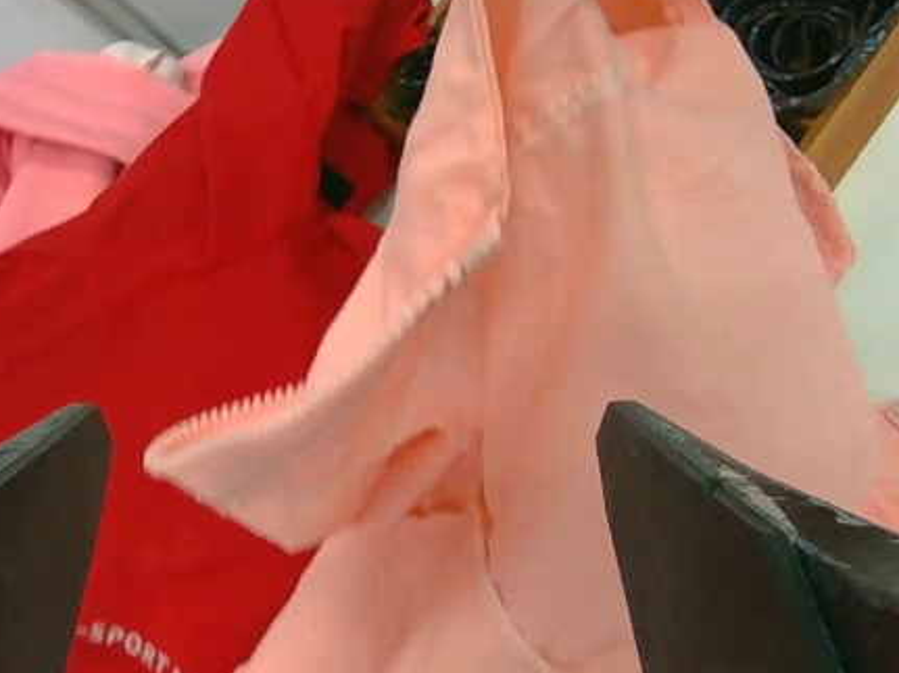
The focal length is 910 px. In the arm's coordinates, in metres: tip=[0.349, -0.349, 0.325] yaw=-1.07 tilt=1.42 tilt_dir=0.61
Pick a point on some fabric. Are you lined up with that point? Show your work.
Fabric: pixel (157, 311)
Spot straight below the gripper: (798, 640)
Gap right in the image ≈ -0.204 m
Gap up in the image ≈ 0.141 m
Image right, in the arm's axes = (cos(yaw), sin(yaw)) = (cos(-1.07), sin(-1.07)) = (0.480, -0.877)
Image up, in the arm's axes = (-sin(yaw), cos(yaw)) = (0.877, 0.480)
Move = gap right × image right + gap up × image up = -0.204 × (0.480, -0.877) + 0.141 × (0.877, 0.480) = (0.026, 0.247) m
Target = tip + move = (0.349, -0.349) + (0.026, 0.247) = (0.375, -0.102) m
Distance to move = √(0.026² + 0.247²) = 0.248 m
Lined up (within 0.02 m)? 0.248 ≥ 0.02, so no
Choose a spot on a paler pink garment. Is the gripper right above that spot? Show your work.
Paler pink garment: pixel (28, 140)
Spot straight below the gripper: (798, 640)
Gap right in the image ≈ -0.308 m
Gap up in the image ≈ 0.277 m
Image right, in the arm's axes = (cos(yaw), sin(yaw)) = (cos(-1.07), sin(-1.07)) = (0.480, -0.877)
Image up, in the arm's axes = (-sin(yaw), cos(yaw)) = (0.877, 0.480)
Move = gap right × image right + gap up × image up = -0.308 × (0.480, -0.877) + 0.277 × (0.877, 0.480) = (0.095, 0.403) m
Target = tip + move = (0.349, -0.349) + (0.095, 0.403) = (0.444, 0.054) m
Distance to move = √(0.095² + 0.403²) = 0.414 m
Lined up (within 0.02 m)? 0.414 ≥ 0.02, so no
